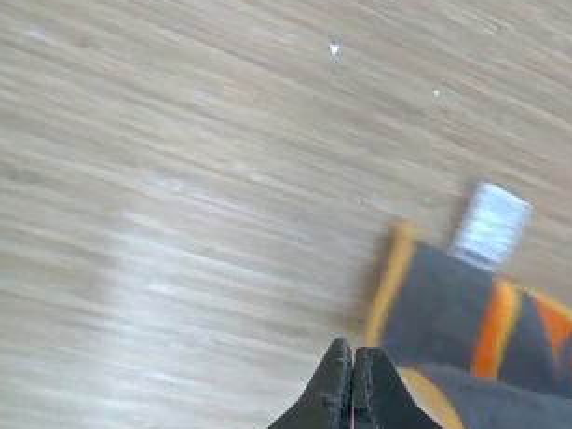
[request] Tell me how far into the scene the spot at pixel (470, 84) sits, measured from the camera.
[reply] roughly 0.43 meters
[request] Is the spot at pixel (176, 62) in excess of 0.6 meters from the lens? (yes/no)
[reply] no
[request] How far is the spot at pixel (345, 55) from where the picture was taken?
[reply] roughly 0.40 meters
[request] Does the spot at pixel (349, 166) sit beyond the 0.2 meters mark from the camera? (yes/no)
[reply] yes
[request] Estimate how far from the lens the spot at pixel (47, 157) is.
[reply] roughly 0.36 meters
